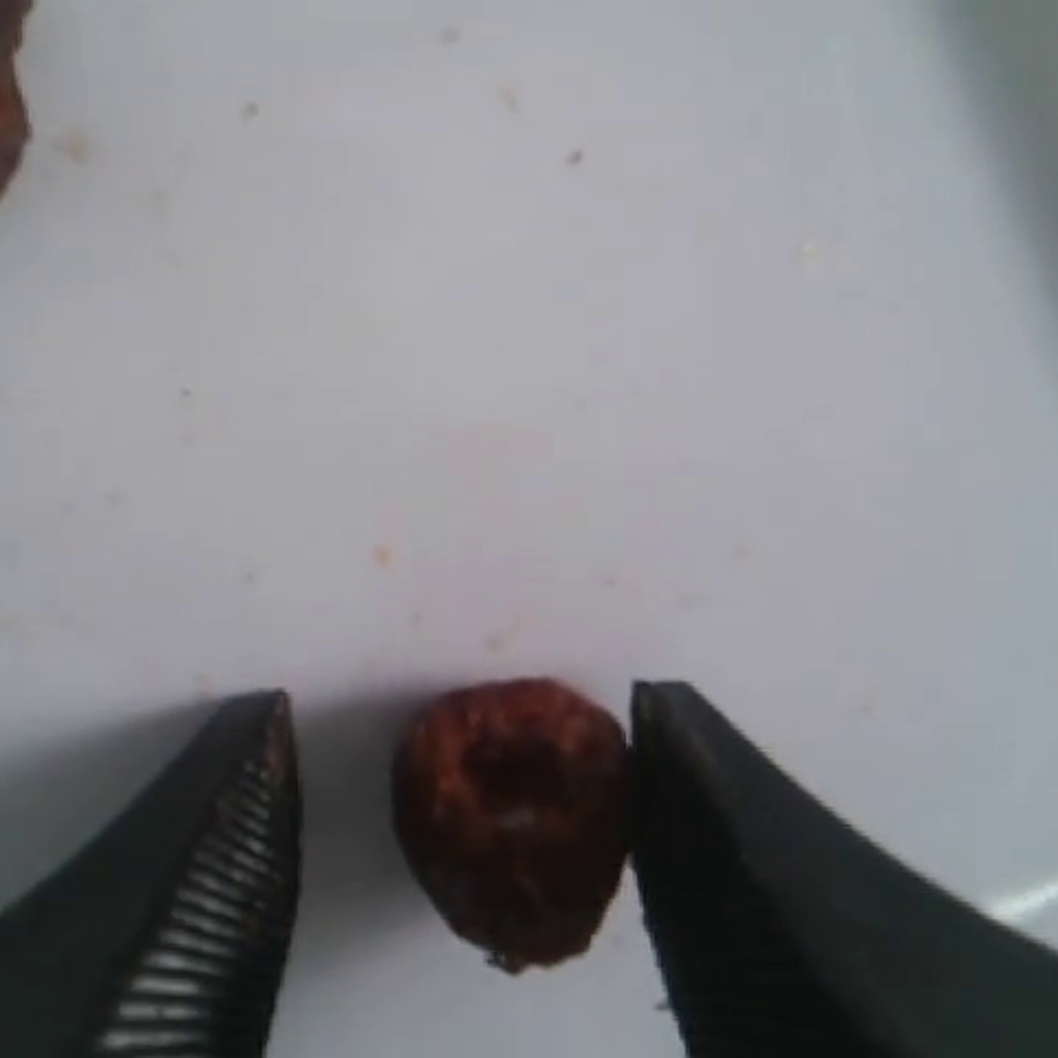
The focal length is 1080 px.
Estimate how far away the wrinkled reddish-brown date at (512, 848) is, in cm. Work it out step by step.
True size ~ 2.8 cm
Edges: (512, 682), (512, 970)
Size in pixels = 970 - 682 = 288 px
Depth = focal length * true size / size in pixels = 1080 * 2.8 / 288 = 10.5 cm
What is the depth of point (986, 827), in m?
0.143
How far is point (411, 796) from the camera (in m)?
0.108
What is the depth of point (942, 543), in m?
0.129
